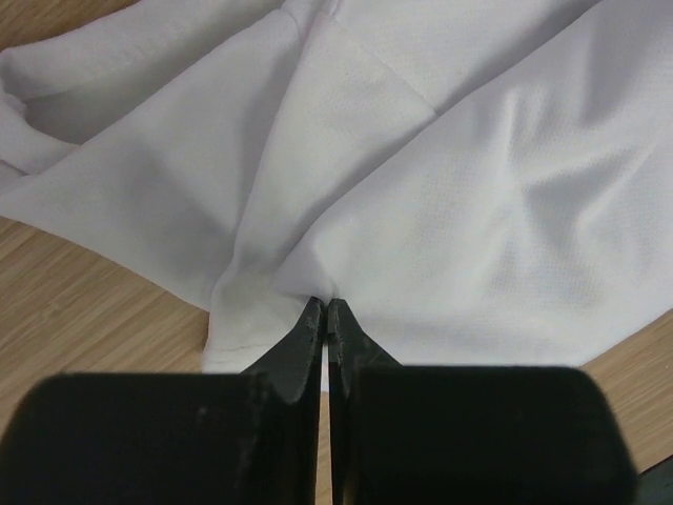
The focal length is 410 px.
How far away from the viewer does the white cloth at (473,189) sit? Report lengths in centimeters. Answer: 13.5 cm
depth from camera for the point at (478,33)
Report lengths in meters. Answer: 0.127 m
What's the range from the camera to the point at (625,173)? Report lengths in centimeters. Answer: 13.9 cm
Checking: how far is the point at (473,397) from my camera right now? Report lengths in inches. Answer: 1.3 in
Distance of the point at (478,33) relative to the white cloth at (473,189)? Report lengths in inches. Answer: 1.9 in
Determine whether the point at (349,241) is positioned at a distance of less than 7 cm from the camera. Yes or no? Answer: No
